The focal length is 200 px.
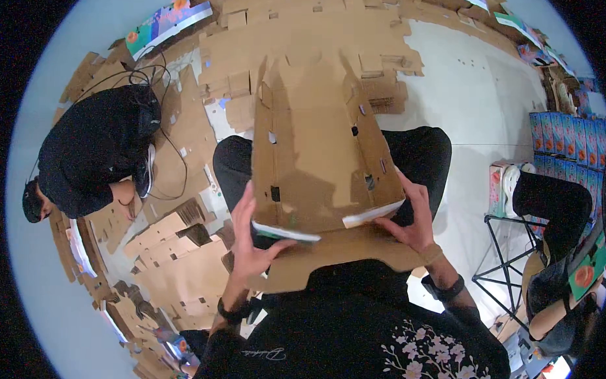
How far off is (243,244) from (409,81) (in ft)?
2.604

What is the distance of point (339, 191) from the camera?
49.9 cm

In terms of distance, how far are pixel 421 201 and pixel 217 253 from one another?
2.349 feet

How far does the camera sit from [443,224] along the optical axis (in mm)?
748

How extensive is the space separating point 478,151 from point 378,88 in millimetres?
542

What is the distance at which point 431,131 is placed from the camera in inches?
18.37

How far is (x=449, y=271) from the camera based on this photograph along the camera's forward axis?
11.92 inches

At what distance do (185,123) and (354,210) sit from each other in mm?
768

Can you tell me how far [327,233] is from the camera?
394 mm

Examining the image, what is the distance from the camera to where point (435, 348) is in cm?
14.6

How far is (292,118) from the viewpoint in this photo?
59.5cm

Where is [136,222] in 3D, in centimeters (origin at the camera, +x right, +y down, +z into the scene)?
(-94.0, 16.9, 83.3)

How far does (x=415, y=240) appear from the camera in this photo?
315mm

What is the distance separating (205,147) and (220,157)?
30.2 centimetres

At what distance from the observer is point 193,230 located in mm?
730

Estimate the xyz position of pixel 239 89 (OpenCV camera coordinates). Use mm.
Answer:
(-238, -372, 653)

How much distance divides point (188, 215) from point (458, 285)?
901 millimetres

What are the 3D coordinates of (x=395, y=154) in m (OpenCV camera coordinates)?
(0.241, -0.094, 0.483)
